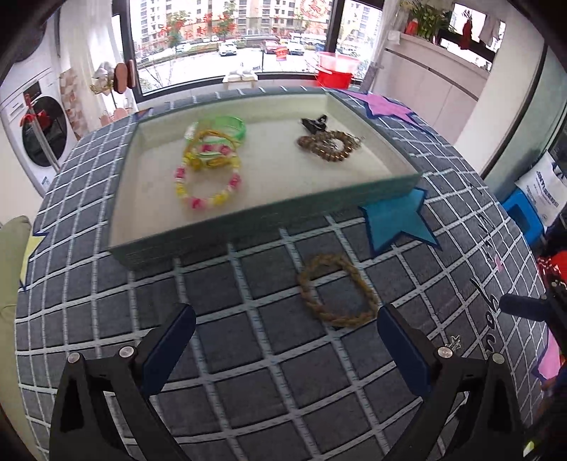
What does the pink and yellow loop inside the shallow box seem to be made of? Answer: It seems to be made of small plastic beads or pieces.
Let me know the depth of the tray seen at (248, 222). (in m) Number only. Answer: 0.15
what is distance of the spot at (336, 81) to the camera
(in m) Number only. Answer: 1.43
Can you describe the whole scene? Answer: A table with a dark checked covering stands near a window, with a shallow, light-lined box on it holding several bracelet-like loops. A brown twisted loop lies on the table in front of the box, and colored star shapes are visible around it. A washing machine is in the background on the left, and buildings and parked cars can be seen outside.
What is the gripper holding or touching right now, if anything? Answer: The gripper does not appear to be holding or touching anything.
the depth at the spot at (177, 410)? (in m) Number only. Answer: 0.10
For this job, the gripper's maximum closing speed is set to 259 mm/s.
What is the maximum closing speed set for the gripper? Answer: 259 mm/s
